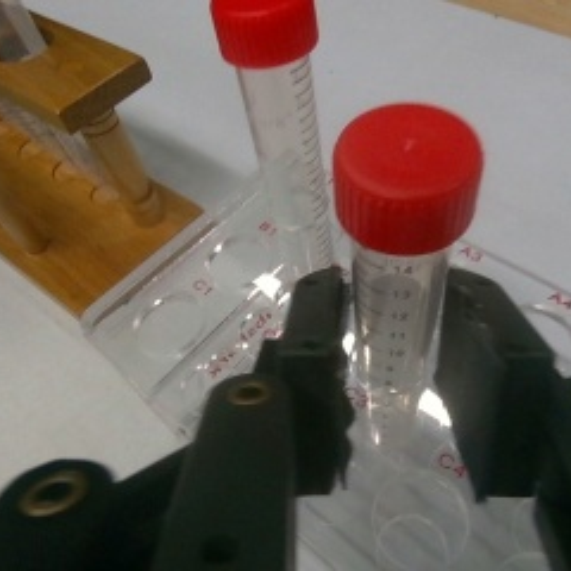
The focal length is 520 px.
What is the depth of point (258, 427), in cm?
6.4
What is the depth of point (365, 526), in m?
0.157
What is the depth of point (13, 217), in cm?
20.0
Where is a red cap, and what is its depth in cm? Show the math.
Position in the image: (408, 158)
Opposite edges: (408, 105), (408, 253)
Size in the image = 253 - 105 = 148 px
Actual size ≈ 1.7 cm
Depth = focal length * actual size / size in the image = 520 * 1.7 / 148 = 6.0 cm
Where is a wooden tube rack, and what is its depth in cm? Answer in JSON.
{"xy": [105, 222], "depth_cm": 22.4}
